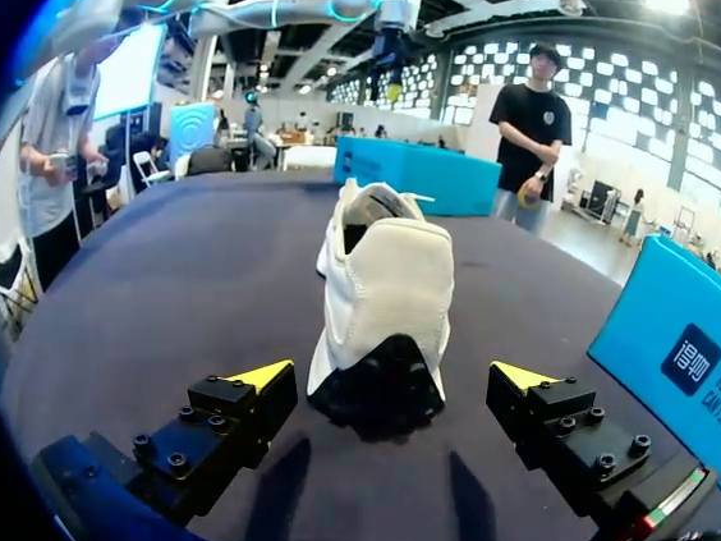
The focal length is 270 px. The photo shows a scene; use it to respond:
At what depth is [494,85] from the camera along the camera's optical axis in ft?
14.661

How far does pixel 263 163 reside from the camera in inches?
130.46

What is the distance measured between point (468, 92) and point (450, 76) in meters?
0.758

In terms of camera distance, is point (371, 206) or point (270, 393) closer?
point (270, 393)

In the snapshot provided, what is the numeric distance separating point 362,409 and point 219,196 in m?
0.606

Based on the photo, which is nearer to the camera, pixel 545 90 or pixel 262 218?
pixel 262 218

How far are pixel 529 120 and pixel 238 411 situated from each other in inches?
60.09

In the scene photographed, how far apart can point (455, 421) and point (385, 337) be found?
94 mm

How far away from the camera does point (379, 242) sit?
11.3cm

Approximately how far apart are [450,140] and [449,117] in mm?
654

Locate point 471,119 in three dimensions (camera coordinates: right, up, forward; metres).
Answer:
(2.455, 3.513, 5.131)

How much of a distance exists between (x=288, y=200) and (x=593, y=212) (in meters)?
6.918

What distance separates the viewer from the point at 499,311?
0.867ft

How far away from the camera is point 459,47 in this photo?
493.2 cm

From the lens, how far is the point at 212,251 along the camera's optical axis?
32.7 centimetres

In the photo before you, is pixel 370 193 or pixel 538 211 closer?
pixel 370 193

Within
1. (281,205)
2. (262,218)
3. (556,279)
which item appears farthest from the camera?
(281,205)

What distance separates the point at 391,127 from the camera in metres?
5.948

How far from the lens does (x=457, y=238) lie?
17.62 inches

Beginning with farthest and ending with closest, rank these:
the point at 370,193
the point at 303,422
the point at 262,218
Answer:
the point at 262,218 > the point at 370,193 > the point at 303,422

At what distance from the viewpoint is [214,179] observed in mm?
739

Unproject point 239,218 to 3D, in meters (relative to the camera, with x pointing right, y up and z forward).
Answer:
(-0.219, 0.092, 0.445)

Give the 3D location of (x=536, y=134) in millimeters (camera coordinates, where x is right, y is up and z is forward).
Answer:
(873, 701, 1028)
